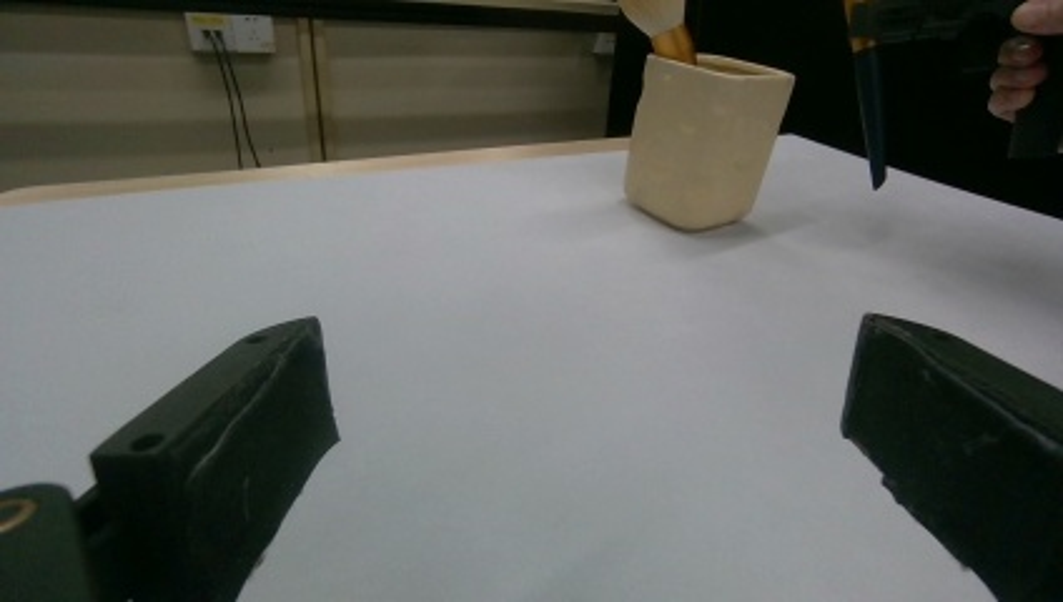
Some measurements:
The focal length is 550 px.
Query: Looking at this photo, what's the depth of the wall socket near (244, 31)? Measure in m.
Result: 1.227 m
Query: Does the cream square cup surpass 0.05 m in width? True or false?
Result: True
Query: Checking: how far is the cream square cup from my camera right now? Measure in m.
Result: 0.346 m
